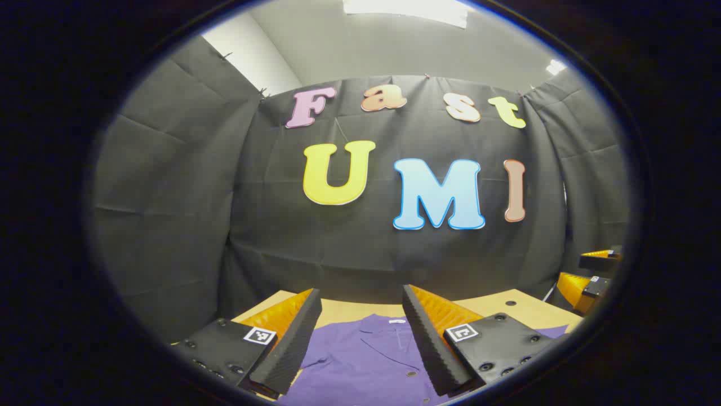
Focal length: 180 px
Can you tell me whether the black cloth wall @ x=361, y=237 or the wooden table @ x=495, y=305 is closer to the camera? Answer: The wooden table.
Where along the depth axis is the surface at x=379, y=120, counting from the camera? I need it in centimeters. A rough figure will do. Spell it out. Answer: Seventy-seven centimetres.
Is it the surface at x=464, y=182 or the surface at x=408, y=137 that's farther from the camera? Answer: The surface at x=408, y=137.
